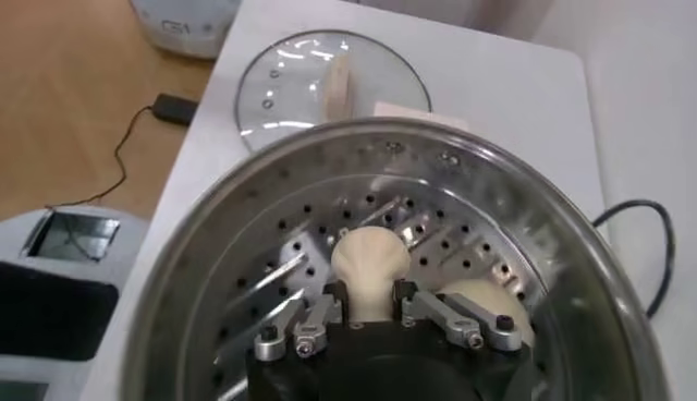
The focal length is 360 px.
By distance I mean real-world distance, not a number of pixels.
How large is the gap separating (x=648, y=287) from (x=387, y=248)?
15.31 inches

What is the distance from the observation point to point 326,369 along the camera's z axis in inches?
5.37

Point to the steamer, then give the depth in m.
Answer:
(219, 251), 0.246 m

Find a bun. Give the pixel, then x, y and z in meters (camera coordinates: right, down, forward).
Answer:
[368, 267], at (0.011, 0.039, 0.234)

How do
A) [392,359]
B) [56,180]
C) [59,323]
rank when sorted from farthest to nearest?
1. [56,180]
2. [59,323]
3. [392,359]

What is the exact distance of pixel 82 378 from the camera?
0.754 metres

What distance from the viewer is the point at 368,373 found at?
132 millimetres

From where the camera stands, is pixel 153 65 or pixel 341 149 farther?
pixel 153 65

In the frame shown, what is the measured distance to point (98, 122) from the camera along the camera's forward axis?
1.312 metres

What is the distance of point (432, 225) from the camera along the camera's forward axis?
288mm

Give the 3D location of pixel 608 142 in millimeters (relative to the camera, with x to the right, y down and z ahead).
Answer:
(385, -98, 532)

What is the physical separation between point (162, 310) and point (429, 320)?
14.6cm

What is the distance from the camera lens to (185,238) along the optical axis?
0.211 meters

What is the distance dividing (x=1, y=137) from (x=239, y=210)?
1.541 m

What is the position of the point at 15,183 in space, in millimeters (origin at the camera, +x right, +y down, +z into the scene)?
(-1117, -79, 1183)

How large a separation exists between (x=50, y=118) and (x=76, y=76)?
0.676 ft

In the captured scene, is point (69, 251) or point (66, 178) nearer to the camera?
point (69, 251)

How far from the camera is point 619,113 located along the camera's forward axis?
51.9 centimetres

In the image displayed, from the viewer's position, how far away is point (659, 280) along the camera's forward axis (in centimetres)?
41.3
